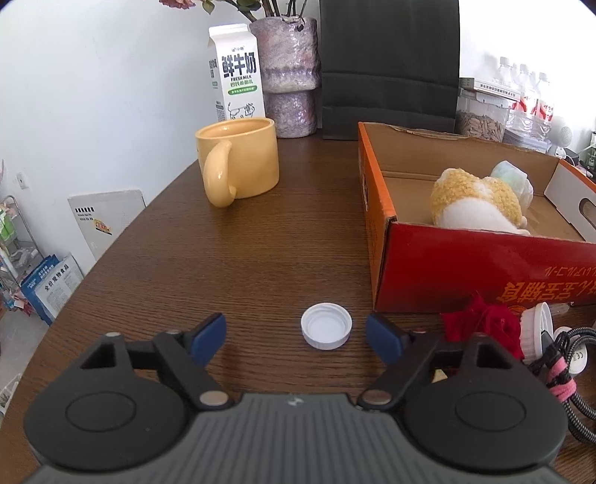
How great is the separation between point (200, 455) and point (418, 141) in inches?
13.85

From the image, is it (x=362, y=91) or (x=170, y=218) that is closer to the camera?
(x=170, y=218)

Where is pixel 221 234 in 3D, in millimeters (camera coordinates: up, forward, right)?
(14, 256, -71)

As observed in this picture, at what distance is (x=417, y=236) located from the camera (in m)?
0.128

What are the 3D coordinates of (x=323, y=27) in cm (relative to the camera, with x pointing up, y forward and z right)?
(37.7, 36.1, 4.6)

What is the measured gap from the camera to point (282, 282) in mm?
202

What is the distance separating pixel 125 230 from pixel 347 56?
17.17 inches

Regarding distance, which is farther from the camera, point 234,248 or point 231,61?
point 231,61

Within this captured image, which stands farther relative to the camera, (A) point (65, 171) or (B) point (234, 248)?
(A) point (65, 171)

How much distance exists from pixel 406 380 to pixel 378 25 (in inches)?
20.19

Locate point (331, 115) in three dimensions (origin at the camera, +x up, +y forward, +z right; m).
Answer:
(0.241, 0.459, 0.063)

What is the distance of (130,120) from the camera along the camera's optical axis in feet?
1.991

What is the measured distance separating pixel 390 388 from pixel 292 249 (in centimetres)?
17.5

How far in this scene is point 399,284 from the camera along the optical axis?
0.494ft

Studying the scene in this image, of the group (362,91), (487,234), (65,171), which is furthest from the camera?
(65,171)

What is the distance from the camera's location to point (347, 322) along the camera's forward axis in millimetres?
159

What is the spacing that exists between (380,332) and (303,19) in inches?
18.93

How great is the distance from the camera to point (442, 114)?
1.359 ft

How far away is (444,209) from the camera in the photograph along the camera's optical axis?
0.202 m

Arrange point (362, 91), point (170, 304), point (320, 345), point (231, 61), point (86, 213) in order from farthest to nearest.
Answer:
point (86, 213) > point (362, 91) > point (231, 61) > point (170, 304) > point (320, 345)

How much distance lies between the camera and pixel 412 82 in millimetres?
394

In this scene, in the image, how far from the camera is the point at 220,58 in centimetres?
35.3

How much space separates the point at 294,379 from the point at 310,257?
0.104 metres
